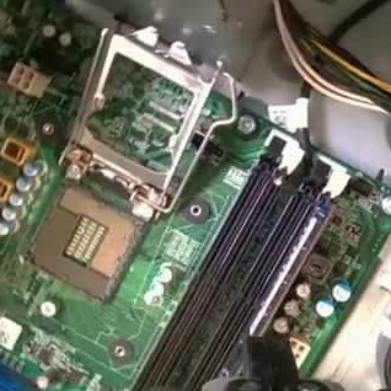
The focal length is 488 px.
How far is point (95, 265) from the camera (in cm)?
21.8
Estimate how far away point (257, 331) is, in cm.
20.6
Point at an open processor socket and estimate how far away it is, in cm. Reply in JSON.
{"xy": [90, 241], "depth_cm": 21.9}
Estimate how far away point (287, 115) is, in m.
0.21
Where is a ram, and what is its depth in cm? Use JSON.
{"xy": [295, 253], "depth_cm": 19.6}
